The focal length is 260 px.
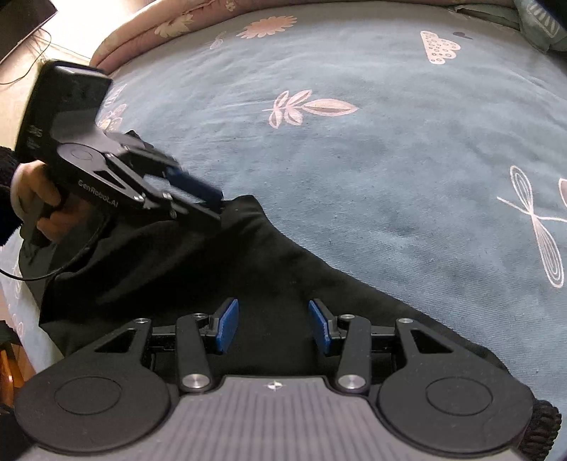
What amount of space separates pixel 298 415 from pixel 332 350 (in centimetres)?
4.5

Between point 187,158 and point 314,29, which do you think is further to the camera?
point 314,29

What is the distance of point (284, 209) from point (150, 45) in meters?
1.04

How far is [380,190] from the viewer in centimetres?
22.1

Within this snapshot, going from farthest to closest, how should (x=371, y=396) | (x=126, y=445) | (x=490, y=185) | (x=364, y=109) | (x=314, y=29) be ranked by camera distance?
1. (x=314, y=29)
2. (x=364, y=109)
3. (x=490, y=185)
4. (x=371, y=396)
5. (x=126, y=445)

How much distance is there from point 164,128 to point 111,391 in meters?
0.44

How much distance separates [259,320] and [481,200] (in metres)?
0.22

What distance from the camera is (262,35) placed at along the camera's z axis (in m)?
0.45

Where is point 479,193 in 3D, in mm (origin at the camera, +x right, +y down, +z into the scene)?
(189, -46, 186)

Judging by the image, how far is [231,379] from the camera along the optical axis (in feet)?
0.20

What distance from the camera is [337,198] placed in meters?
0.23

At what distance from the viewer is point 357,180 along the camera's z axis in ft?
0.76

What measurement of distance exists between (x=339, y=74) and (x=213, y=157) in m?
0.21

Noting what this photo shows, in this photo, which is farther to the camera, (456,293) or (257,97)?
(257,97)

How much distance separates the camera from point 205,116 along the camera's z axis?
361 mm

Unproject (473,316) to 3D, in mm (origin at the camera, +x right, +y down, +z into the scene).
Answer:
(152, 56, 153)

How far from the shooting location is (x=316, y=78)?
318 millimetres

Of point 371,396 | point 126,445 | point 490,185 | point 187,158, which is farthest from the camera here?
point 187,158

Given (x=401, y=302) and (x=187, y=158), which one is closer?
(x=401, y=302)

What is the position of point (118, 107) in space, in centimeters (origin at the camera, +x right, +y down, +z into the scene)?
(-41.7, -36.2, 54.8)

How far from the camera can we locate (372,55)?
31.0cm

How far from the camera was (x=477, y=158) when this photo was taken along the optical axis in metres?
0.20

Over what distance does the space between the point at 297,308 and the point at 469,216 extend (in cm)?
16.9
